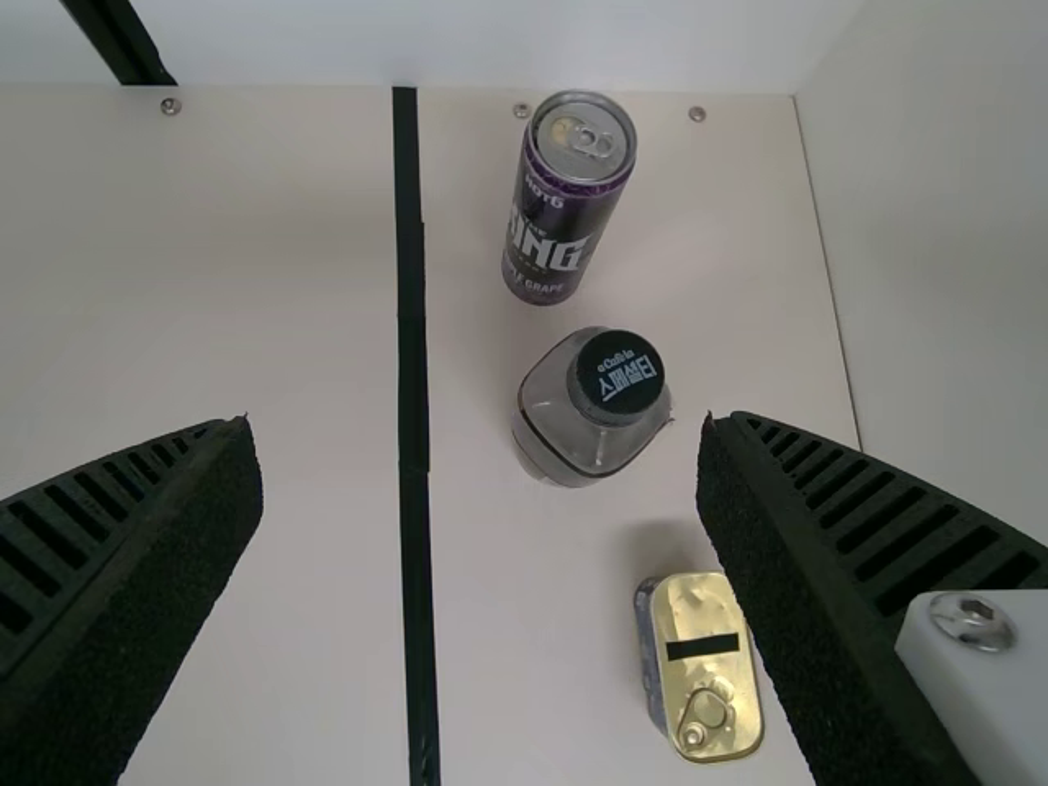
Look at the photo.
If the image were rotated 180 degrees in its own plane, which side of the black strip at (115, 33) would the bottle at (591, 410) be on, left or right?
left
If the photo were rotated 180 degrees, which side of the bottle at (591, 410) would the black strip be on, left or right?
right
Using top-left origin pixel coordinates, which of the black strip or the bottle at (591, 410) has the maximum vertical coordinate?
the bottle
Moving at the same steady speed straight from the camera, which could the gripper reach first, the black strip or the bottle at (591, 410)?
the bottle
